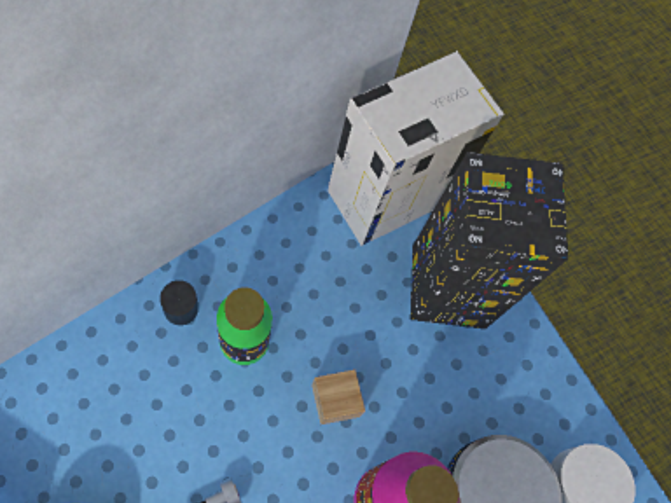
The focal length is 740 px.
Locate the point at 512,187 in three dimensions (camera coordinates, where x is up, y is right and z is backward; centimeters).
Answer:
(4.5, 12.2, -52.8)

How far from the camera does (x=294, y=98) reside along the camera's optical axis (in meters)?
0.56

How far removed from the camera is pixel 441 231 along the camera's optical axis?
0.59m

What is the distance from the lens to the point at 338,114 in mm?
636

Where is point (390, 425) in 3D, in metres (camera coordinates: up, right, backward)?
(-0.145, 0.045, -0.651)

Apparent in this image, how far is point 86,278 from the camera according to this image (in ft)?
1.94

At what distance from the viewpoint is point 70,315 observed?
63.5cm

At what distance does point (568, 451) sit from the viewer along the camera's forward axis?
63.9cm

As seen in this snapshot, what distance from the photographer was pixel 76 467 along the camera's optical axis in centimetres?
60.8

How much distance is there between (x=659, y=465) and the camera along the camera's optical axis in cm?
130.2

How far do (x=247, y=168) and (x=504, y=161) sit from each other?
0.20 meters

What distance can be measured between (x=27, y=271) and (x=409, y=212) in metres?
0.34

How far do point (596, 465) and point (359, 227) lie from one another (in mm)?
269
